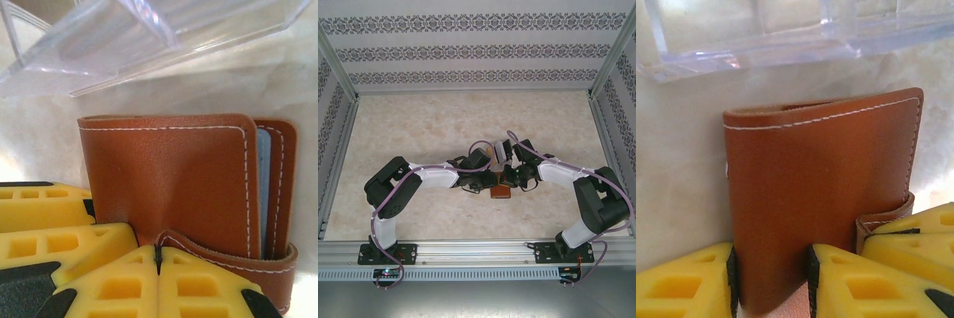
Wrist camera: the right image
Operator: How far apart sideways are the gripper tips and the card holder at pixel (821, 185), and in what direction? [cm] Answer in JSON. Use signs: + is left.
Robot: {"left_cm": -1.3}
